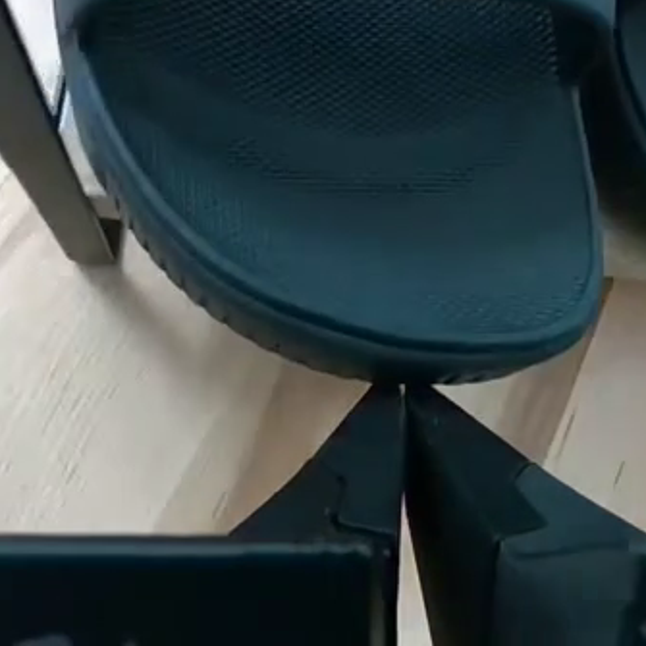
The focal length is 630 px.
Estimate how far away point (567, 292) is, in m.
0.108
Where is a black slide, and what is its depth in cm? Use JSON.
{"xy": [326, 93], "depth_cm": 10.3}
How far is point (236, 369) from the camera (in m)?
0.166
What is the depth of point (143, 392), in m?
0.159
